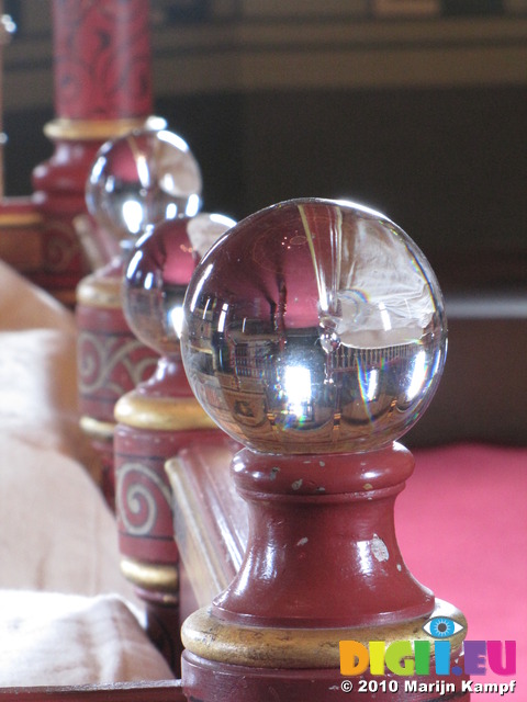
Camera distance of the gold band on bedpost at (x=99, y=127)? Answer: 99.8 inches.
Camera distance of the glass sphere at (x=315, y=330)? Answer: 28.4 inches.
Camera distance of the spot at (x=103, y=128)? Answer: 99.9 inches.
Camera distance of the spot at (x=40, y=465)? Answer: 60.1 inches.
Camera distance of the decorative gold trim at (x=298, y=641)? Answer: 28.4 inches.
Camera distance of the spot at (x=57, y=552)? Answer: 53.3 inches.
